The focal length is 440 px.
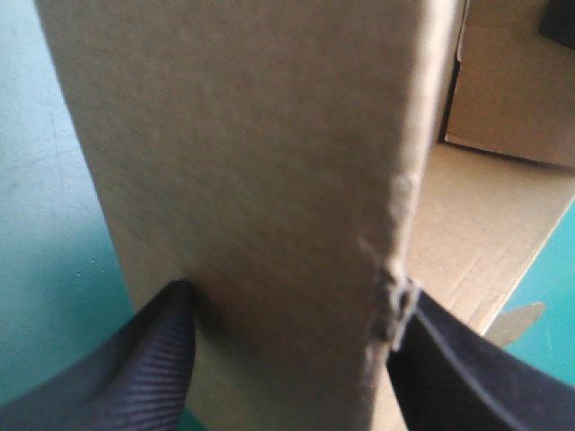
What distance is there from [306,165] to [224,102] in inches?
0.81

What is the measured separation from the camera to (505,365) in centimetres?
7.5

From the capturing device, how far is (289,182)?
8.1 centimetres

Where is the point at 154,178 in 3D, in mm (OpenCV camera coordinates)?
(-33, -4, 112)

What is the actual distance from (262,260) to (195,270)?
0.098 ft

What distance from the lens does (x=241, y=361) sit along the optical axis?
0.406 feet

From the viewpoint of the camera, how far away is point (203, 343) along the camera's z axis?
0.135m

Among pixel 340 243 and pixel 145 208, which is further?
pixel 145 208

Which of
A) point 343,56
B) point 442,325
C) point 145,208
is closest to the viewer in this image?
point 343,56

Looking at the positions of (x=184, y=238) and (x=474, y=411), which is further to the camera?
(x=184, y=238)

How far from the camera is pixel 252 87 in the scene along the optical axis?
0.077 metres

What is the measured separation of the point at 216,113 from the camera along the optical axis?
0.282 ft

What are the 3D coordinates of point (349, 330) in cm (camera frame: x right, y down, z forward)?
(1.3, 2.7, 8.8)

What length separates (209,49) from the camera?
8.0 cm

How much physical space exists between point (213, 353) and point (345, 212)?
0.261 feet

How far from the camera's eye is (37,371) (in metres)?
0.308

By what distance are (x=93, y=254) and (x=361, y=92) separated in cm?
32.7
